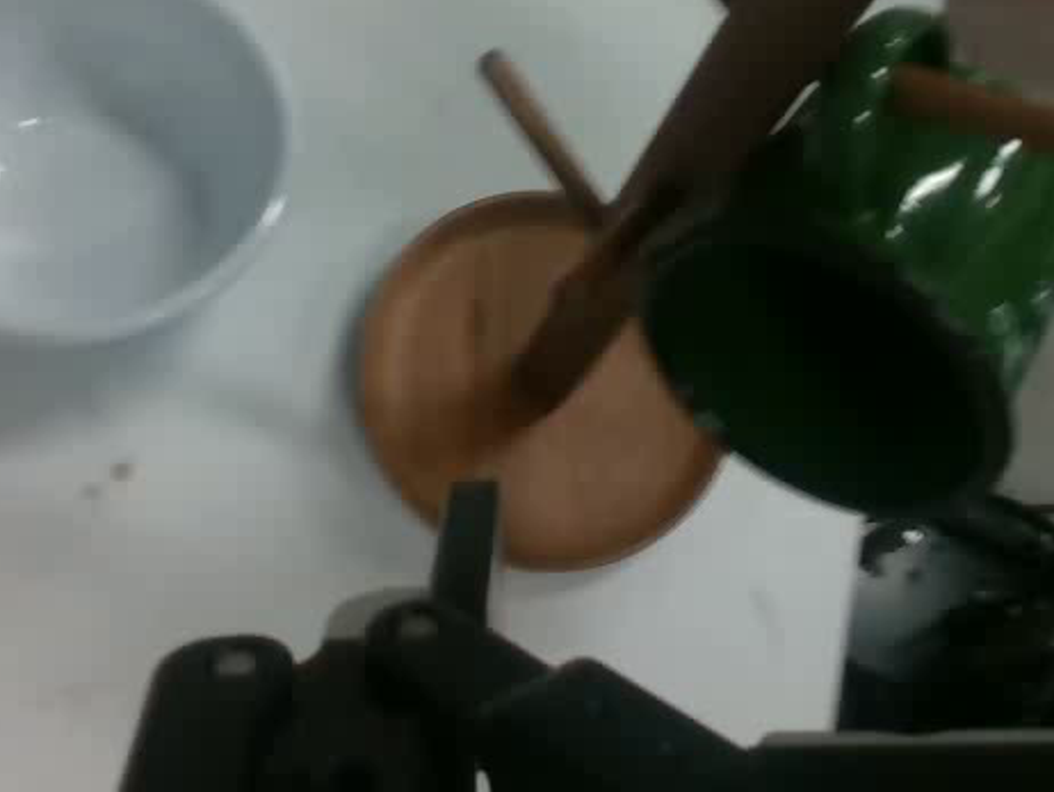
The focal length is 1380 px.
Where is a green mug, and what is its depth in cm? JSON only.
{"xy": [906, 359], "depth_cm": 34.0}
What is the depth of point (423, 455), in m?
0.50
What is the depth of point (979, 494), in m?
0.30
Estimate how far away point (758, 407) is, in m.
0.34
